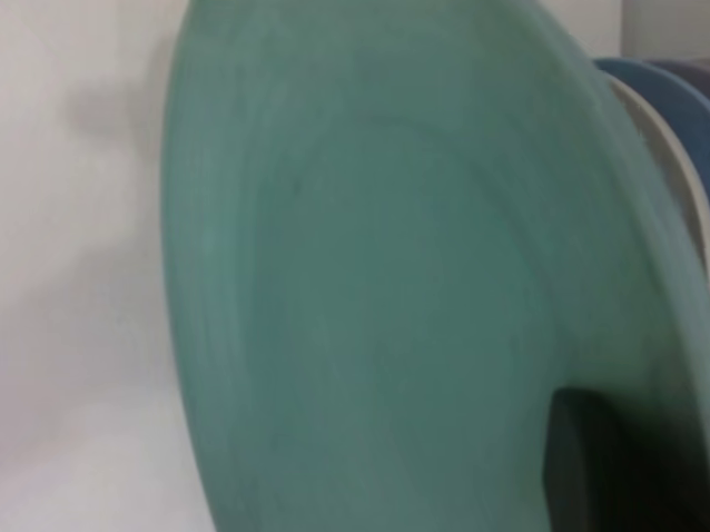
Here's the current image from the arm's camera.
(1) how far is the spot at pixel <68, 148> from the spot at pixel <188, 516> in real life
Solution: Estimated: 23.5 centimeters.
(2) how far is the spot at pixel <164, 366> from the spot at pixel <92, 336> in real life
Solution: Estimated: 4.4 centimeters.
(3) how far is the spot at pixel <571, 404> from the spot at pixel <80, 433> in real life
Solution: Estimated: 34.3 centimeters.
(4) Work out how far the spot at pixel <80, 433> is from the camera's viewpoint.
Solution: I'd say 39.0 centimeters.
